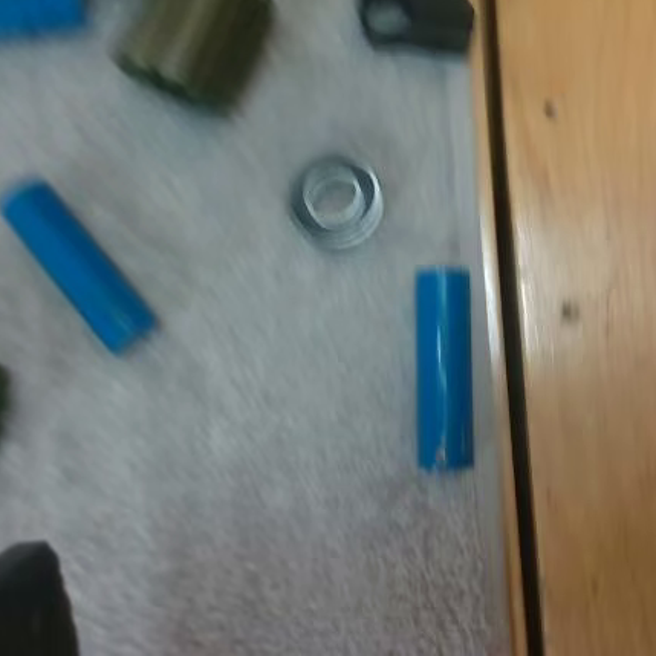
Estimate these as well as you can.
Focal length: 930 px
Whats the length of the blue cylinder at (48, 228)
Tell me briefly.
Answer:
Measured along its longest side, the blue cylinder at (48, 228) is about 6.2 cm.
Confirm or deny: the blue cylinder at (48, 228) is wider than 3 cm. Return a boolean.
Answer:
False
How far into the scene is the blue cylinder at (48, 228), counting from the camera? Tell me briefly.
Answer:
From where the picture was taken, the blue cylinder at (48, 228) is about 29.0 cm away.
